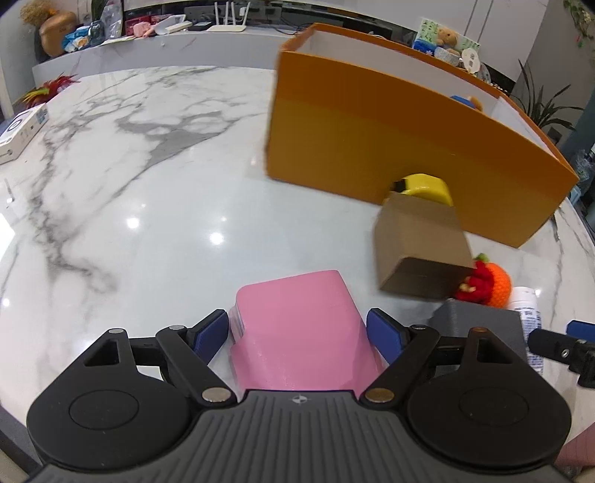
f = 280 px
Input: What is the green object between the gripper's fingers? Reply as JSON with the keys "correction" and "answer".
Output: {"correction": "The object between the fingers is pink, not green.", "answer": "a pink block-shaped object"}
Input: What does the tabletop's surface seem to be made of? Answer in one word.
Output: Marble
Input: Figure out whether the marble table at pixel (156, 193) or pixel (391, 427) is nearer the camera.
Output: Pixel (391, 427)
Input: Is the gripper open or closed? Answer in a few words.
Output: Open, around an object
